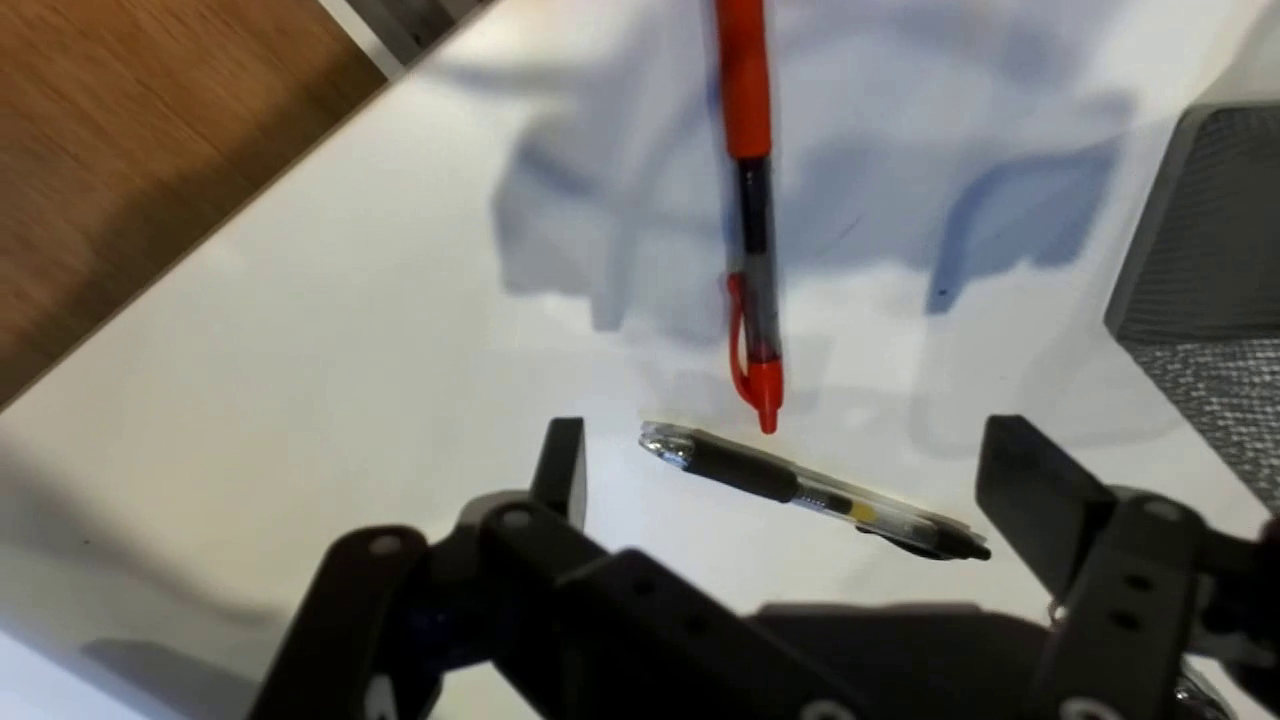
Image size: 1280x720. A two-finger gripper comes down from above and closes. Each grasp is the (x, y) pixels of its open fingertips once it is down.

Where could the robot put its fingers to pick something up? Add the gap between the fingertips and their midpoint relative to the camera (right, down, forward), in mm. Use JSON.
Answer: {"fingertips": [[806, 515], [843, 470]], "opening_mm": 22, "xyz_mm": [62, 44, 253]}

